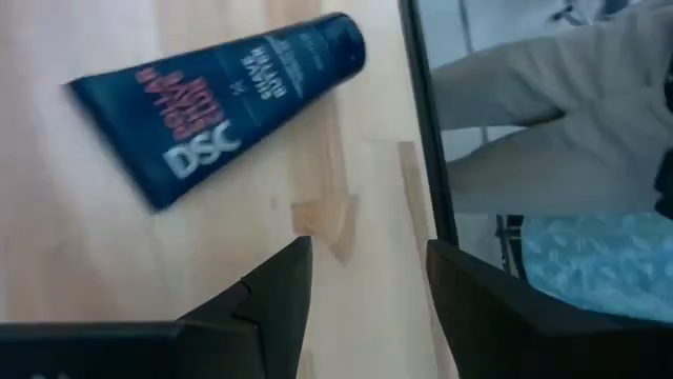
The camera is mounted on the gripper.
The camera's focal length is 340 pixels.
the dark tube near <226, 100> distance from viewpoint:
0.12 metres.
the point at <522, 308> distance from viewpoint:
0.06 metres.
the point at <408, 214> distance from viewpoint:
0.19 metres.
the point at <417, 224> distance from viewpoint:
0.20 metres.
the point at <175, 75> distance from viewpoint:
0.11 metres.
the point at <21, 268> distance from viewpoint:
0.09 metres.
